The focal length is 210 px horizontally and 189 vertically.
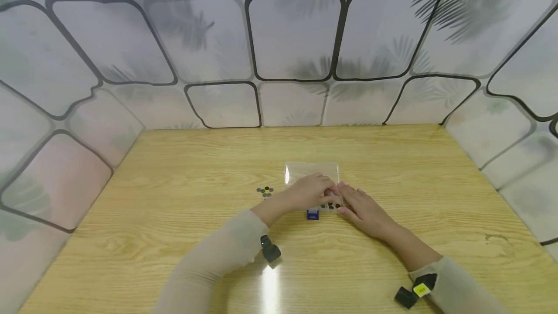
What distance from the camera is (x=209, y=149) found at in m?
0.629

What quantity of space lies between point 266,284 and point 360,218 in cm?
23.4

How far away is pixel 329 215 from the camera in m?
0.476

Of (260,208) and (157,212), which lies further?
(157,212)

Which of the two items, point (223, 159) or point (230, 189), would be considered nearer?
point (230, 189)

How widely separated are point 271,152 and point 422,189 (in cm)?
39.8

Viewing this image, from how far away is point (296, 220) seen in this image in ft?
1.542

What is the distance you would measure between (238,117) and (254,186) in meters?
0.257

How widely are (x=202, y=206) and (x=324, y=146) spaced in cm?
38.0

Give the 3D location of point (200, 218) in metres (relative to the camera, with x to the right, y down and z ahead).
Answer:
(-0.180, 0.157, 0.482)

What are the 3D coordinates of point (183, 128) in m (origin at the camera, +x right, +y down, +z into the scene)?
(-0.317, -0.105, 0.699)

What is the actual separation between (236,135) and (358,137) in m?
0.387

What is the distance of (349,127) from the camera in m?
0.682

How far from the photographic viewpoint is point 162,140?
0.655 metres

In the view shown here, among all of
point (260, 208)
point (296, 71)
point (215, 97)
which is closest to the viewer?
point (260, 208)

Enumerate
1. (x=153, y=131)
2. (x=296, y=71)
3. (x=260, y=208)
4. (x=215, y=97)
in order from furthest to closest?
(x=153, y=131)
(x=215, y=97)
(x=296, y=71)
(x=260, y=208)

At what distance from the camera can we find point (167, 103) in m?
0.599

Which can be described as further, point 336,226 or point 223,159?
point 223,159

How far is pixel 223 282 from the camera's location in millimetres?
393

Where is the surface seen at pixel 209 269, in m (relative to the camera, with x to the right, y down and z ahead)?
(-0.104, 0.190, 0.316)

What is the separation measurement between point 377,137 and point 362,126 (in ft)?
0.217

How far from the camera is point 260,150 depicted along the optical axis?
24.51 inches

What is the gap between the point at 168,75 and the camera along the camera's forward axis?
0.513 meters
